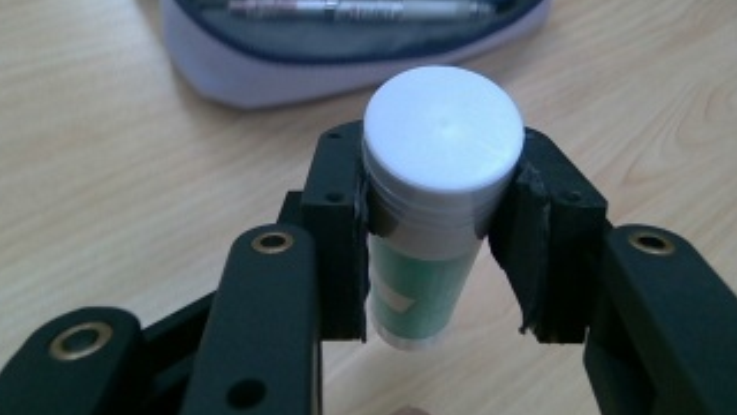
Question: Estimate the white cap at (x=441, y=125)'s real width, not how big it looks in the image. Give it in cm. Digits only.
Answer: 2.8

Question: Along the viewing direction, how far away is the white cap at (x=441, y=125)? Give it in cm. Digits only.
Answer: 9.2

